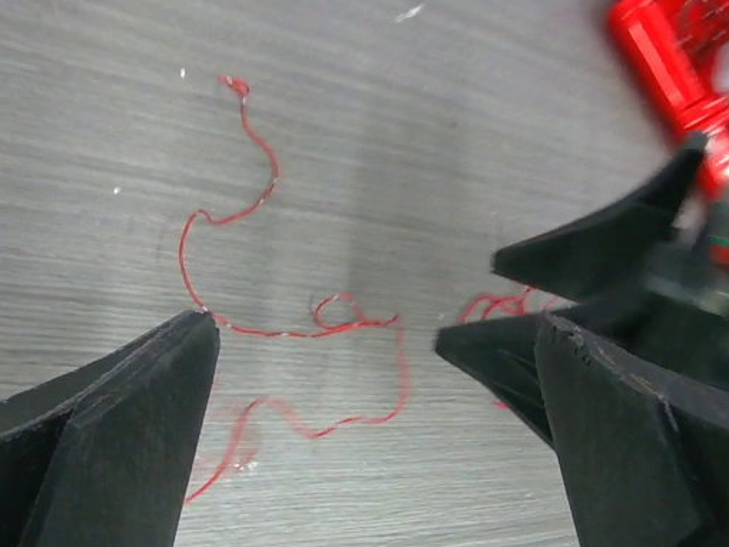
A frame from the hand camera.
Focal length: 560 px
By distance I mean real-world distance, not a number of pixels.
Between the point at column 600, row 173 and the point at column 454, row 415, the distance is 0.232 m.
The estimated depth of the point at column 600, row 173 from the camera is 0.444 m.
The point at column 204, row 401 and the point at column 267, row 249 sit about 0.179 m from each other.
